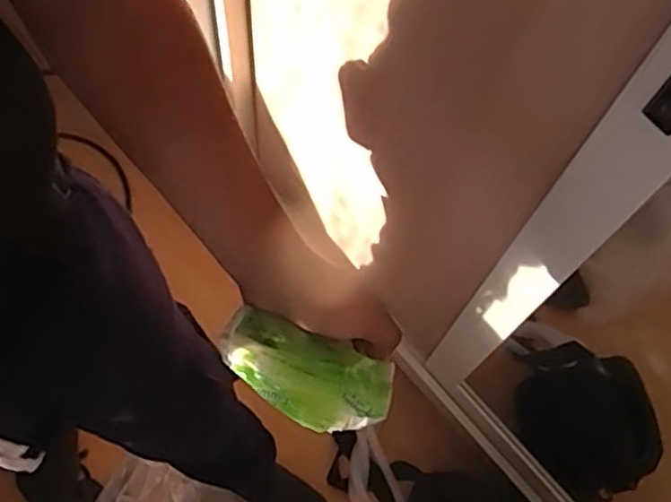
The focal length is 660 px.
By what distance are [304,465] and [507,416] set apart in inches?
15.95

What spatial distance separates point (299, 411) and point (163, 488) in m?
0.839

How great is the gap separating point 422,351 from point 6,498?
798 mm

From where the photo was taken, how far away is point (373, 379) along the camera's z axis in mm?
483

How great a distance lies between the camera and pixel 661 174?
52.1 cm

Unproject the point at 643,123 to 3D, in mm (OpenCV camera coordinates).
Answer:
(238, -99, 506)

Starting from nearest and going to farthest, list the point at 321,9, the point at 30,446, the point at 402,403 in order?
1. the point at 30,446
2. the point at 321,9
3. the point at 402,403

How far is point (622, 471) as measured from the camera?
1.148 metres

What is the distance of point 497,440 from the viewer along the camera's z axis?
1.188m

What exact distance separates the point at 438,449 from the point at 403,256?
43.3 centimetres

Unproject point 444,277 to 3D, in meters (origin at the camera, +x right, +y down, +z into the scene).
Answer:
(0.173, 0.042, 1.042)

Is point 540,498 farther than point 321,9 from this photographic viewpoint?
Yes

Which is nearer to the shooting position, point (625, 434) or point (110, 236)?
point (110, 236)

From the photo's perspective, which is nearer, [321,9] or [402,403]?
[321,9]

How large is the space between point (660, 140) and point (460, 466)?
35.46 inches

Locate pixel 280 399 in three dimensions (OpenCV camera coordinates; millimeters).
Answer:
(-39, 105, 464)

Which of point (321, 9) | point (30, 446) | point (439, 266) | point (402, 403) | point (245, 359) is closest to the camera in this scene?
point (245, 359)

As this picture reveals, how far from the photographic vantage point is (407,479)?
1210mm

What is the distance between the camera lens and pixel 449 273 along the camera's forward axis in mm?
1027

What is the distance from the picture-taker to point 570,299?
4.550ft

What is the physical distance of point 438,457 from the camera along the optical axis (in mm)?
1273

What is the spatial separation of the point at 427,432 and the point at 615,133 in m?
0.884

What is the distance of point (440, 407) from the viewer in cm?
127.3
